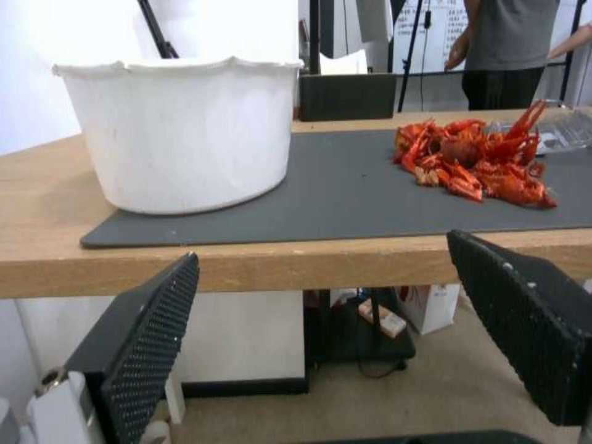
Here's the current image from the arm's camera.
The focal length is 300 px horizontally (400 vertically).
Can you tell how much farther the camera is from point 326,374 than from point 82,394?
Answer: About 109.0 centimetres
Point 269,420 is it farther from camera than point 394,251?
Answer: Yes
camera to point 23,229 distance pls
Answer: About 23.6 centimetres
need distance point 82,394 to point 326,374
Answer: About 117.5 centimetres
